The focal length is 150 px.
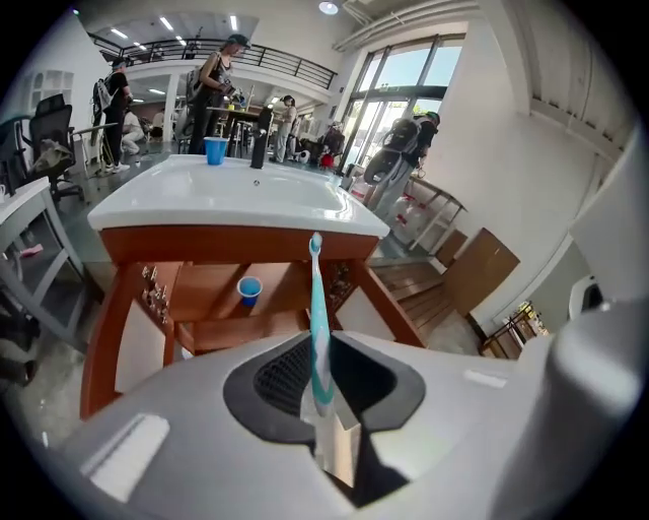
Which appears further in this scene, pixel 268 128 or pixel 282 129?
pixel 282 129

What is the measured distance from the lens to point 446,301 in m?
1.46

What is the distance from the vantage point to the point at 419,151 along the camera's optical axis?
1.23 m

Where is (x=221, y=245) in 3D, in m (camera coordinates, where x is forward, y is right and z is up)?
(0.222, -0.161, 0.020)

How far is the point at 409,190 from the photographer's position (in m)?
1.84

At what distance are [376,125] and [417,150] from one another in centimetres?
273.1

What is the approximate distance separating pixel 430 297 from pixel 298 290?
1.51 meters

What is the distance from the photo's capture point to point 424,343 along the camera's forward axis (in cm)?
26.2

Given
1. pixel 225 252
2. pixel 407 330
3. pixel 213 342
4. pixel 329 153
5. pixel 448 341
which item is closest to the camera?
pixel 225 252

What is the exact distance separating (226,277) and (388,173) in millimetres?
1678

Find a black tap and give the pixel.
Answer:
[258,137]

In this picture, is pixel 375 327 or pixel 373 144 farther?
pixel 373 144

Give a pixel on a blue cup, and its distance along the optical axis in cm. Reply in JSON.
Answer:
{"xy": [215, 150], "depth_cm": 32.7}

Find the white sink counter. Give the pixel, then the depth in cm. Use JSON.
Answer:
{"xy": [202, 208], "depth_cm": 17.9}

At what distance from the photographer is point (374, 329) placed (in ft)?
1.21

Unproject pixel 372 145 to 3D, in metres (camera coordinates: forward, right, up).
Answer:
(3.125, 1.244, 2.714)

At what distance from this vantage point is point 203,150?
1168 mm

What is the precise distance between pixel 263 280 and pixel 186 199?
1.313 feet

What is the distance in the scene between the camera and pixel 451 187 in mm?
1581

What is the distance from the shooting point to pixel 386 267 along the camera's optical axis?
134.6cm
